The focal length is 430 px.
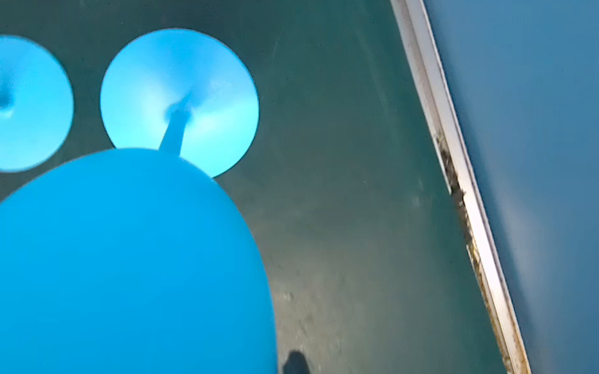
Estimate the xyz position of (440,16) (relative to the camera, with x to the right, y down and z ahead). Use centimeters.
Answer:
(10.2, -11.9, 31.7)

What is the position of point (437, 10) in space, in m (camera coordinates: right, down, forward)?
(0.101, -0.124, 0.318)

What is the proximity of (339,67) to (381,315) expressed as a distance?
16.1cm

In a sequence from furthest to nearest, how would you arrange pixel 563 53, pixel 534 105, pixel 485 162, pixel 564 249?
pixel 485 162, pixel 564 249, pixel 534 105, pixel 563 53

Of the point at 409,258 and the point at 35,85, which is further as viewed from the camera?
the point at 409,258

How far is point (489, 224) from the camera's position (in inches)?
14.54

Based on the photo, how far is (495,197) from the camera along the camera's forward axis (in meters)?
0.346

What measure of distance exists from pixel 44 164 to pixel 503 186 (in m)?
0.313

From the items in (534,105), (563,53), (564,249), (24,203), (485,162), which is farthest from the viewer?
(485,162)

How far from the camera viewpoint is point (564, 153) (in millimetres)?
262

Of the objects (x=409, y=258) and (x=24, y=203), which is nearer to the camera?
(x=24, y=203)

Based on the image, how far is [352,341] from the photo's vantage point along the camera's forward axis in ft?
1.036

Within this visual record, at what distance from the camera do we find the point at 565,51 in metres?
0.229

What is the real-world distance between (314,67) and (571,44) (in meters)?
0.138

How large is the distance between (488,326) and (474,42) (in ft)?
0.616

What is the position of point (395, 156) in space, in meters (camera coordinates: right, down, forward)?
(0.063, -0.022, 0.297)

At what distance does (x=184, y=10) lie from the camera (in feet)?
0.832

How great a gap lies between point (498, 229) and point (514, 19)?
0.166 metres

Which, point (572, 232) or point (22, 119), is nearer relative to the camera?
point (22, 119)

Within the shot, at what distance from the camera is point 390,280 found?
313 millimetres

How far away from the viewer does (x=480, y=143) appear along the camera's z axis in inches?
13.19

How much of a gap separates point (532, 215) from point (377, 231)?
0.108 meters

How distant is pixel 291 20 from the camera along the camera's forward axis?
26.7cm
